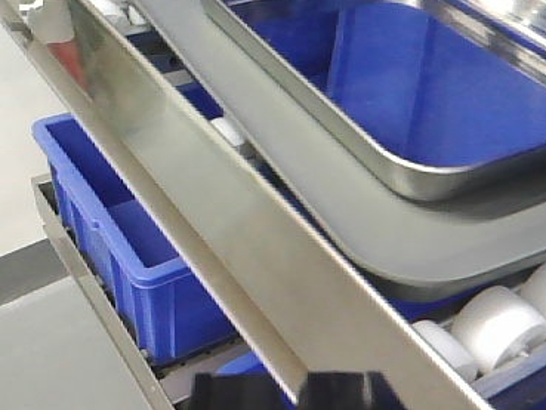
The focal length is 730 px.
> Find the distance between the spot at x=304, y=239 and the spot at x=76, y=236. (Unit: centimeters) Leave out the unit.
84.4
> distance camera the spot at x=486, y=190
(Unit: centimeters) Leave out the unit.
32.5
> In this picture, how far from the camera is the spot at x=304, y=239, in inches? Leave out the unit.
11.1
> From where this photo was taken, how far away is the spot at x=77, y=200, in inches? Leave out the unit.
35.3
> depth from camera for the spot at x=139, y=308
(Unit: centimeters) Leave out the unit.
81.0
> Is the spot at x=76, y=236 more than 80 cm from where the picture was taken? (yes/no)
yes
